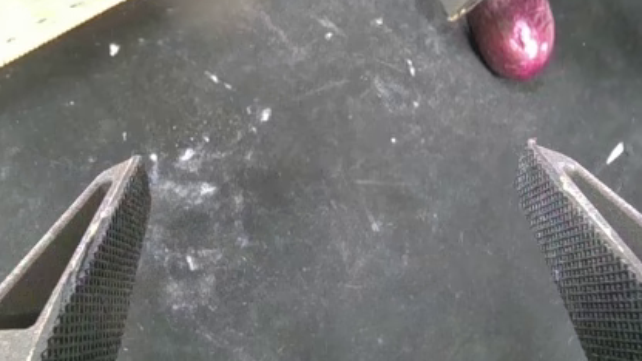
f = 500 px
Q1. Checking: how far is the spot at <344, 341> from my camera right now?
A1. I'd say 24.8 centimeters.

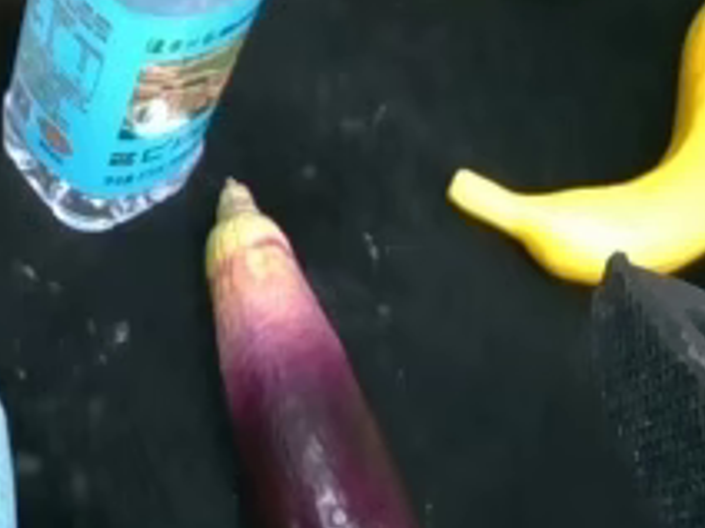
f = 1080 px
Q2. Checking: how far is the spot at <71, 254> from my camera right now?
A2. I'd say 34.3 centimeters.

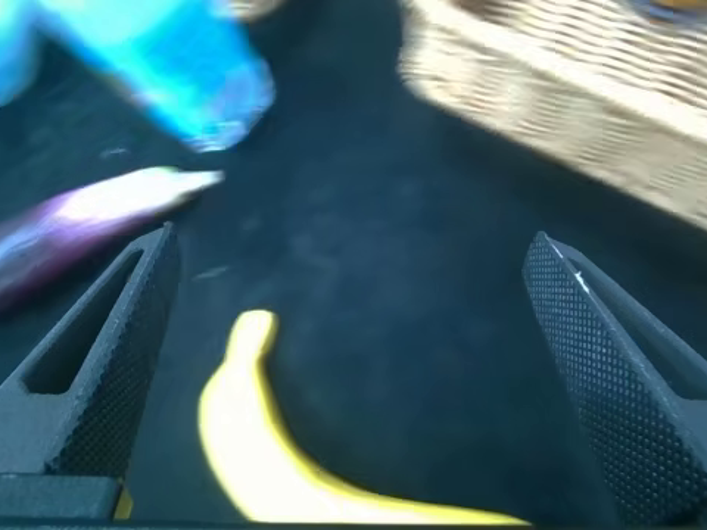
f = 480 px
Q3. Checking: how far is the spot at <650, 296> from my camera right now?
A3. I'd say 23.2 centimeters.

